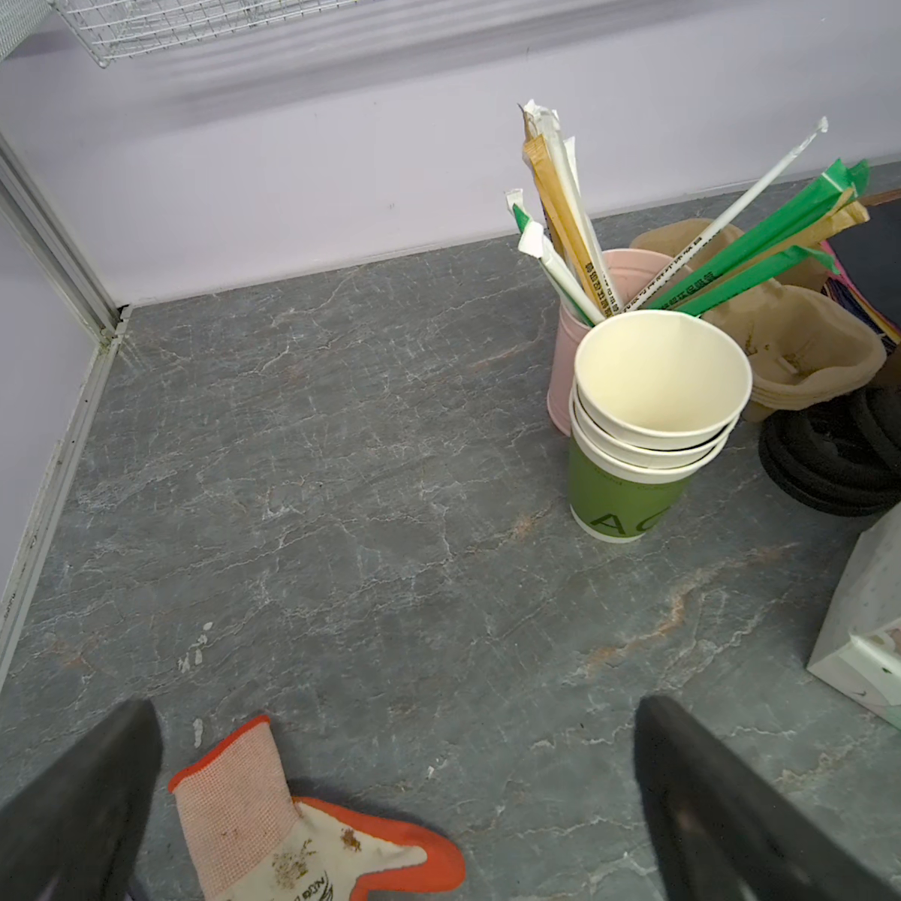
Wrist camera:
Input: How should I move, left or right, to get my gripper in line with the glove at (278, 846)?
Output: left
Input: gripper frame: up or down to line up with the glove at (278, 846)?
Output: down
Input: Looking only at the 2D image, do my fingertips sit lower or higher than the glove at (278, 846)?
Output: higher
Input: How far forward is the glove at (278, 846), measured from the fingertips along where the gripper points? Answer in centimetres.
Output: about 9.7 cm
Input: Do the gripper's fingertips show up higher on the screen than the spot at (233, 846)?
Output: yes
